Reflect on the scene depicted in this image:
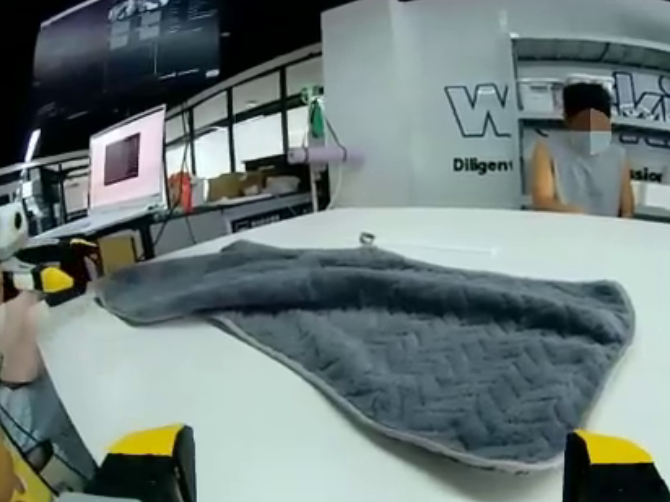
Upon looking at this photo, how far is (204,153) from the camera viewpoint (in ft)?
16.136

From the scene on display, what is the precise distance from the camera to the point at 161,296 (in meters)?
0.441

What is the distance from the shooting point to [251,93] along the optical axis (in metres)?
4.204

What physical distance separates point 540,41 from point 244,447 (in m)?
2.565

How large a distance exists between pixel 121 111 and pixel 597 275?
110.1 cm

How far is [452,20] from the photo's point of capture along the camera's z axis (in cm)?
229.8

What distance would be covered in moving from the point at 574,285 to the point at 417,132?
2604 millimetres

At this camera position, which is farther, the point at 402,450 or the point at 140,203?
the point at 140,203

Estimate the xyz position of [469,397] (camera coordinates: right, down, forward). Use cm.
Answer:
(8.3, 9.2, 18.9)

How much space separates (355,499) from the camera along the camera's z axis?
0.445ft

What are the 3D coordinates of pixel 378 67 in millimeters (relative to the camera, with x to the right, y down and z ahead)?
(327, -1610, 2664)

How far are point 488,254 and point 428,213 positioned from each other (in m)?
0.497

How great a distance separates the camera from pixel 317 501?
0.137m

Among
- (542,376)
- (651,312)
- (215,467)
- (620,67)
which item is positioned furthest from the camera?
(620,67)

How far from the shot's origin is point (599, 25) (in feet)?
5.433

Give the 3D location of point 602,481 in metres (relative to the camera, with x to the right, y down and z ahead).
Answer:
(0.065, 0.058, 0.051)

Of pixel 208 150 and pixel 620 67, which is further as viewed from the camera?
pixel 208 150

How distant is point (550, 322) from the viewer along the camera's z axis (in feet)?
0.821

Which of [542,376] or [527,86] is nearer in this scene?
[542,376]

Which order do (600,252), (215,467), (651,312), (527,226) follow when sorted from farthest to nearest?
(527,226) → (600,252) → (651,312) → (215,467)

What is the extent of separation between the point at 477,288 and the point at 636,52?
2570mm

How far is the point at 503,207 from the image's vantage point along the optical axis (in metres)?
2.439

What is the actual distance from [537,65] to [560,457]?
2.752 m
